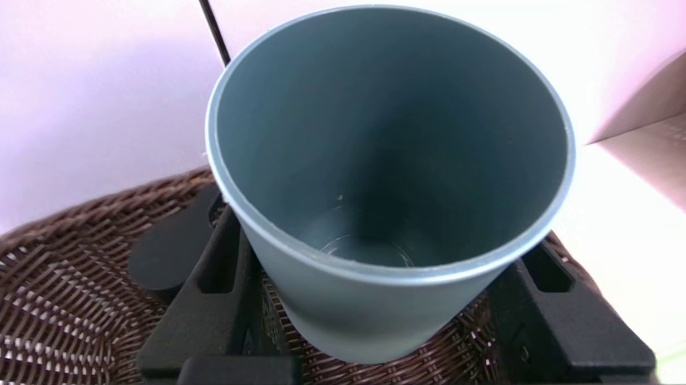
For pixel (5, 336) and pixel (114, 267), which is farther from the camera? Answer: That would be pixel (114, 267).
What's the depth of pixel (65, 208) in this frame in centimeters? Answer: Depth: 21.7 centimetres.
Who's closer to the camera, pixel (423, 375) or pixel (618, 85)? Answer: It's pixel (423, 375).
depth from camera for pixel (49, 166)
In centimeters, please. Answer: The camera is 19.4 centimetres from pixel (49, 166).
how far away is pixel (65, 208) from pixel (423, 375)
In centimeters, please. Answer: Looks like 24.6 centimetres.
